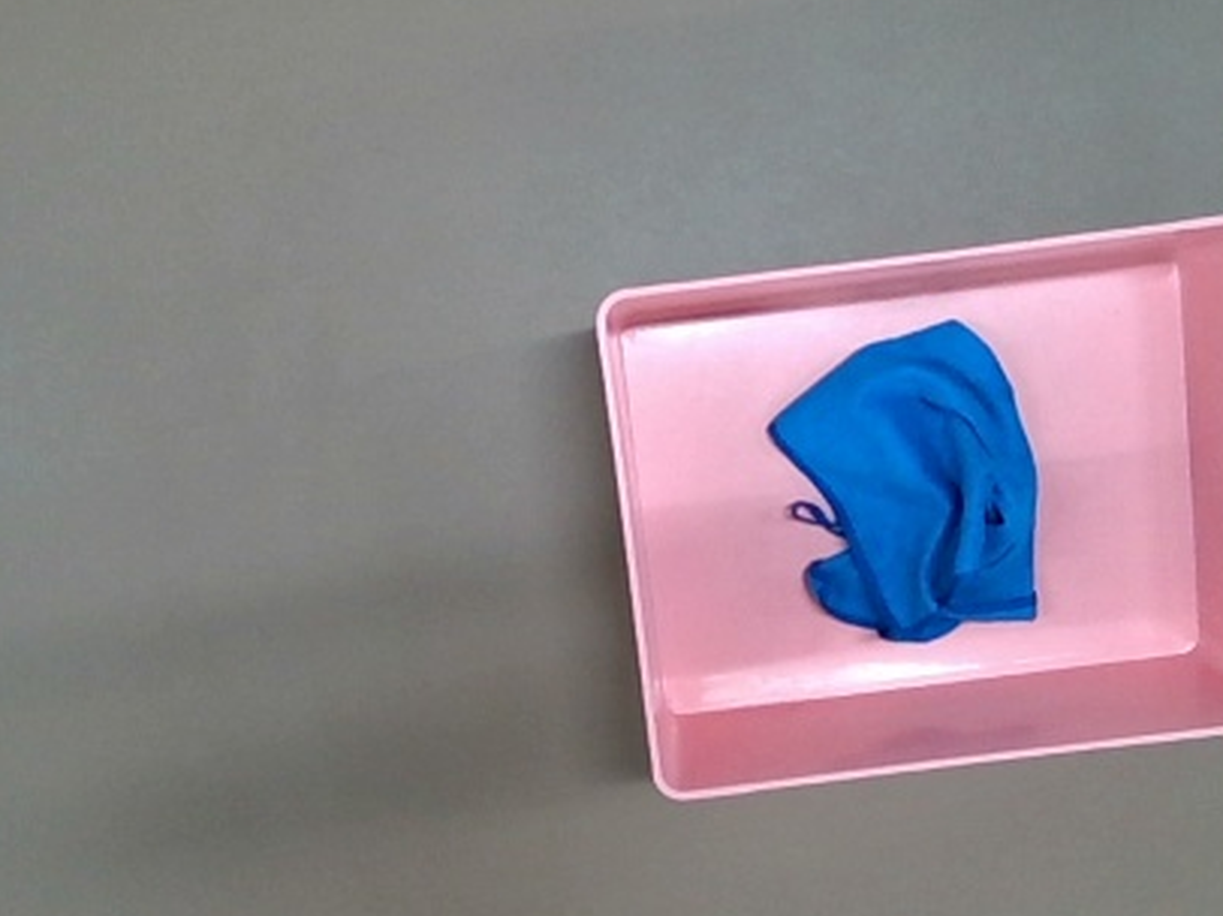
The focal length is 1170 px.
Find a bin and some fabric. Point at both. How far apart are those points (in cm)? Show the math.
Bin: pixel (956, 727), depth: about 59.5 cm
Fabric: pixel (917, 483), depth: about 60.6 cm
Gap in the image plane: about 12.6 cm
Depth gap = 60.6 - 59.5 = 1.1 cm
Total distance = sqrt(gap in the image plane^2 + depth gap^2) = sqrt(12.6^2 + 1.1^2) = 12.6 cm
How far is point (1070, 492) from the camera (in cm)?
62.9
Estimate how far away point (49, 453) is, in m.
0.633
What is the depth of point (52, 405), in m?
0.629
